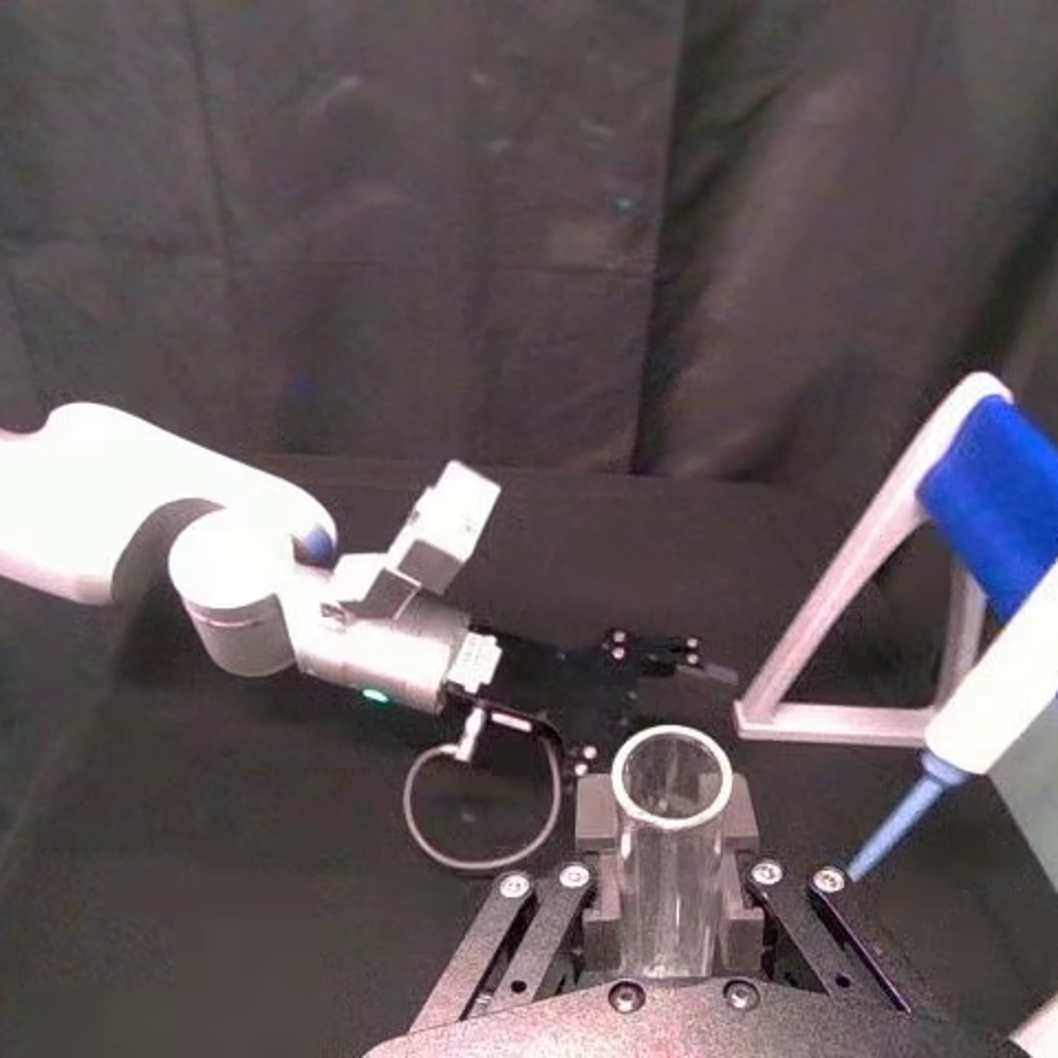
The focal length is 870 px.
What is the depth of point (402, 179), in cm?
73.0
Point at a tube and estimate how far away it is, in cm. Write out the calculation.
Pixel: (673, 781)
Edge pixels: (620, 851), (721, 851)
Span in pixels = 721 - 620 = 101 px
Physical span ~ 1.9 cm
Distance = focal length * physical span / span in pixels = 870 * 1.9 / 101 = 16.4 cm
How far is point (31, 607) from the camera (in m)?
0.964
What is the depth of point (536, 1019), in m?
0.119
